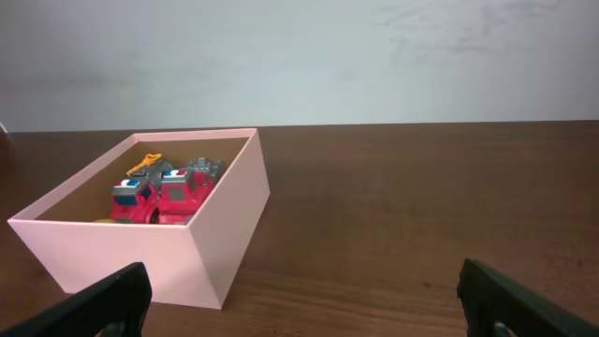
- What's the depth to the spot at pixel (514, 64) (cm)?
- 50.8 centimeters.
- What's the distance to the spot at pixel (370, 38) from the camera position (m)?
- 0.542 meters.
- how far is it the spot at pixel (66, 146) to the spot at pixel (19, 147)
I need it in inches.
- 5.8 inches.
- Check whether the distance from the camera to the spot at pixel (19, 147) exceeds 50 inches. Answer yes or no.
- No.
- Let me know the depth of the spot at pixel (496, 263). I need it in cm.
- 29.0 centimeters.
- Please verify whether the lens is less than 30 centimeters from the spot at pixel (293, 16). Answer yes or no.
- No.
